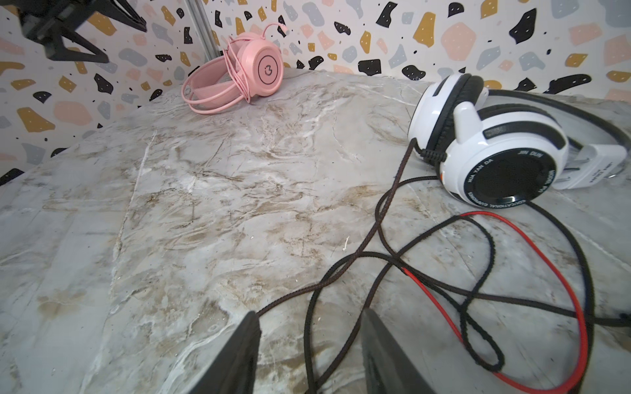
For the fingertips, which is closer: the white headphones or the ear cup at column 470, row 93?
the white headphones
